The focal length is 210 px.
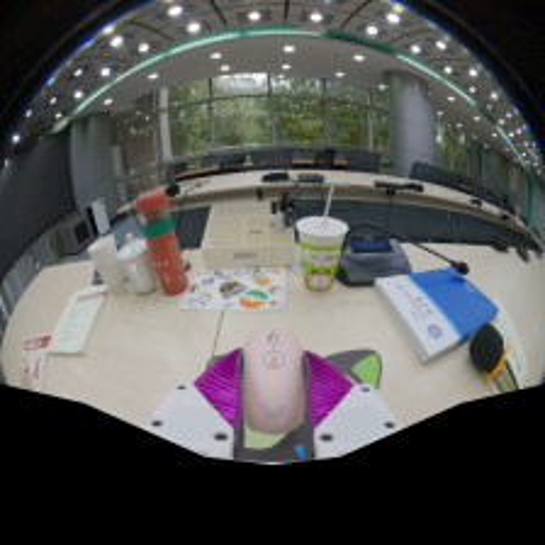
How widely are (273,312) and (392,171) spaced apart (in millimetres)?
4248

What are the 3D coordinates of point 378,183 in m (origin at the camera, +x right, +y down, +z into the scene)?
(0.795, -0.664, 1.366)

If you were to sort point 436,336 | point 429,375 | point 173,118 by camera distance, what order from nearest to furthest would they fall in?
1. point 429,375
2. point 436,336
3. point 173,118

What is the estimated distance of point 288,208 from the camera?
19.18 inches

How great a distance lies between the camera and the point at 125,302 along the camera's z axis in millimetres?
408

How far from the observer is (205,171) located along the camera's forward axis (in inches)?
123.17

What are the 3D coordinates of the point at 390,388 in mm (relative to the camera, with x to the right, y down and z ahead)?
(163, 162, 228)

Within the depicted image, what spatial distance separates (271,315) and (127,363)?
0.906ft

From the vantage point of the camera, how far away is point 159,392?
0.780ft

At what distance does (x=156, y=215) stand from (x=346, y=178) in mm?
1681

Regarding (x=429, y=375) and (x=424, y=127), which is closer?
(x=429, y=375)

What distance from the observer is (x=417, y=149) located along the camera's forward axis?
102.27 inches

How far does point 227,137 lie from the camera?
4.177 m

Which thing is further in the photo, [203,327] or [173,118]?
[173,118]

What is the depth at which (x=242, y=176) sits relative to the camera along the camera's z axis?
1.868m

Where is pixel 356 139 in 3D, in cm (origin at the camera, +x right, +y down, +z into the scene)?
(212.3, -335.1, 433.5)

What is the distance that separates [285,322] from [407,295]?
0.242 meters

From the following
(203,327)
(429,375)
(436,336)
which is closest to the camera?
(429,375)

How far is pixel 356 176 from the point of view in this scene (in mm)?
1771

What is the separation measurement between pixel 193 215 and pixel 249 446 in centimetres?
189.1

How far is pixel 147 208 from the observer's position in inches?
12.81

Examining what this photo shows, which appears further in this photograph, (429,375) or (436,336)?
(436,336)

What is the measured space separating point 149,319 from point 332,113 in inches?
219.85
